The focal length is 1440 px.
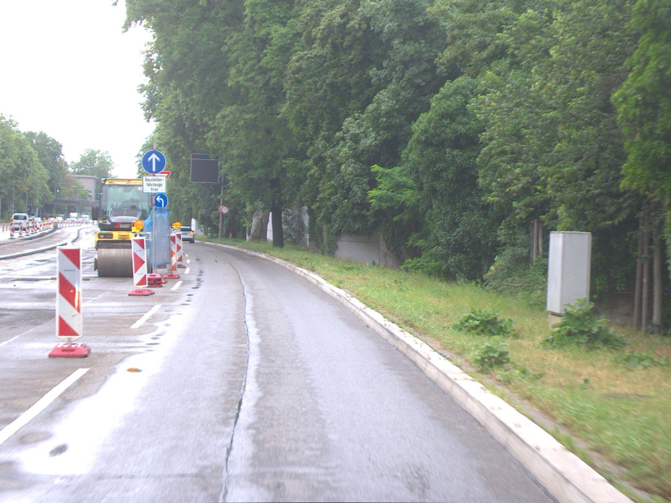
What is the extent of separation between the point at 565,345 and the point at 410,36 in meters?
29.3

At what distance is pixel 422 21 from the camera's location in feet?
143

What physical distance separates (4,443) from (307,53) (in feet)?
165

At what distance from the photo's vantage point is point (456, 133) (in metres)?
33.8

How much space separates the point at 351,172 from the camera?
49.8 metres

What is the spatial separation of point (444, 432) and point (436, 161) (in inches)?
963

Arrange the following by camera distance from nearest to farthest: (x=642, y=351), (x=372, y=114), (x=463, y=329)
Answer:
(x=642, y=351) < (x=463, y=329) < (x=372, y=114)

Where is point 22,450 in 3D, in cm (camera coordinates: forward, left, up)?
(957, 209, -132)

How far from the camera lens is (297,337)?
63.2 feet

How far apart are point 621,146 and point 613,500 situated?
15600 millimetres

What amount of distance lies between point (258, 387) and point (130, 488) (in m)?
5.06

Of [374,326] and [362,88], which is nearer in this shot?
[374,326]

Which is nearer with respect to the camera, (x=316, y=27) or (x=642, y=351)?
(x=642, y=351)

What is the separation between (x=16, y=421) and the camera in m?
11.0

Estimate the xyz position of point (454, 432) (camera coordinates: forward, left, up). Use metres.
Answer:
(10.71, -0.89, -1.34)

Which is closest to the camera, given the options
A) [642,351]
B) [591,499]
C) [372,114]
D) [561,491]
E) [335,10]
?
[591,499]

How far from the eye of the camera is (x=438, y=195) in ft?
140

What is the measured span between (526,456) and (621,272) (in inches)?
627

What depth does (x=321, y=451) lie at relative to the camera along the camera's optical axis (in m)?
9.67

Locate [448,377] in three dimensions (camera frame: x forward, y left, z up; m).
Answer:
(13.84, -1.09, -1.21)

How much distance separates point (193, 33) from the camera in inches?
3100

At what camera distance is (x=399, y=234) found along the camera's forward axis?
53812 millimetres

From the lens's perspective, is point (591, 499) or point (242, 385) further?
point (242, 385)
